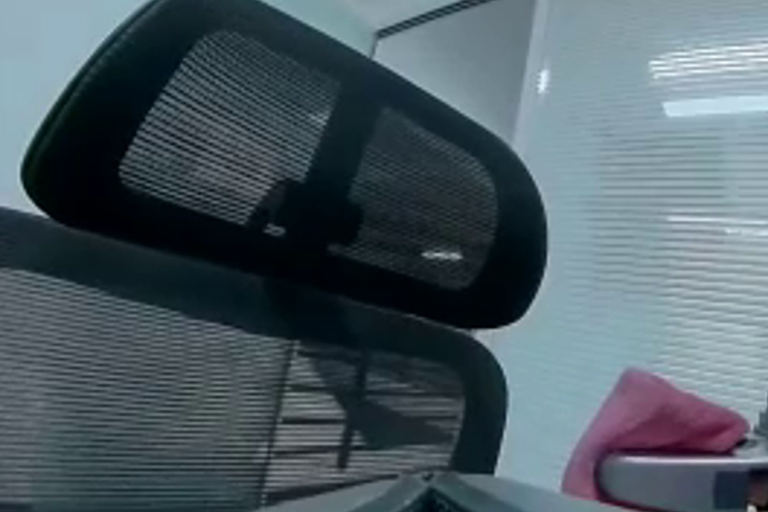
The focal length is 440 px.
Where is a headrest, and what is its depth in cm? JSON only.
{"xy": [222, 132], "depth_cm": 23.8}
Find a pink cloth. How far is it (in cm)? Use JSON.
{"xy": [650, 411], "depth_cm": 20.6}
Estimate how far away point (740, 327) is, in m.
0.86
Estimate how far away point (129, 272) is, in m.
0.26
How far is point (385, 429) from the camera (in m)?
0.39
